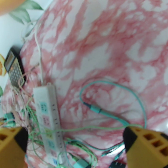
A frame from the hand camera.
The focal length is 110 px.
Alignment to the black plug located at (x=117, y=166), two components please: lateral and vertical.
right: 0.098m, down: 0.183m
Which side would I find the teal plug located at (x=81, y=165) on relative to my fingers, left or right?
right
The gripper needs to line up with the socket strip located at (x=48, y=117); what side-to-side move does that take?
left: 0.077m
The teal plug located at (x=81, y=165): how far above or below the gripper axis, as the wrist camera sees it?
down: 0.238m
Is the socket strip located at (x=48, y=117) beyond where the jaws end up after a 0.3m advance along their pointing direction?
nope
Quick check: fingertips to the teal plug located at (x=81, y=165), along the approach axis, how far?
around 0.051m
